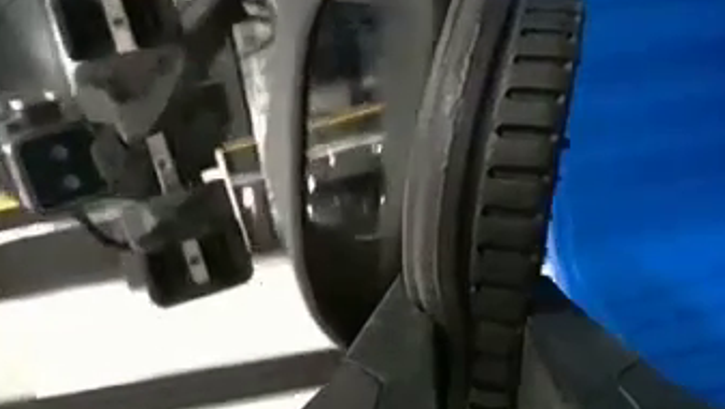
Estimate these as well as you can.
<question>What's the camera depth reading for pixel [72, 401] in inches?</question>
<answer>around 28.8 inches</answer>
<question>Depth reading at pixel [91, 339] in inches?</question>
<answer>around 138.3 inches</answer>
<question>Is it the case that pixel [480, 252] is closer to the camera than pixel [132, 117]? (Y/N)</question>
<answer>Y</answer>
